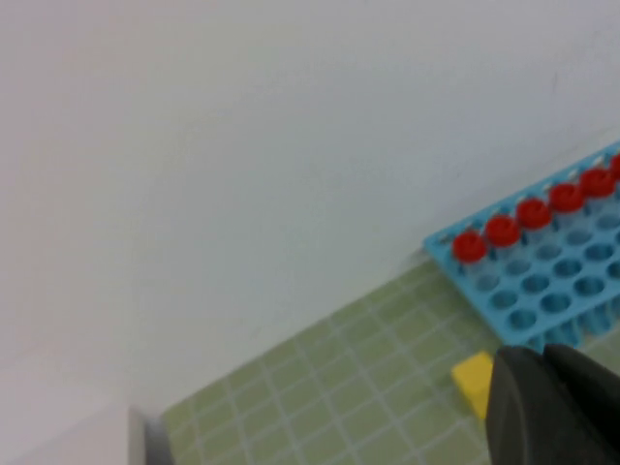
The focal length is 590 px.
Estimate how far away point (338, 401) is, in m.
0.646
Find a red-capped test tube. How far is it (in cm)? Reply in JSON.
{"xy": [533, 210], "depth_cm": 61.8}
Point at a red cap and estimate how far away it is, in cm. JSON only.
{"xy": [468, 244], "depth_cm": 61.5}
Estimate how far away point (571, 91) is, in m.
0.693
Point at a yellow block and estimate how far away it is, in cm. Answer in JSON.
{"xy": [472, 373], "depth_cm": 55.3}
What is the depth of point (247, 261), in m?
0.673
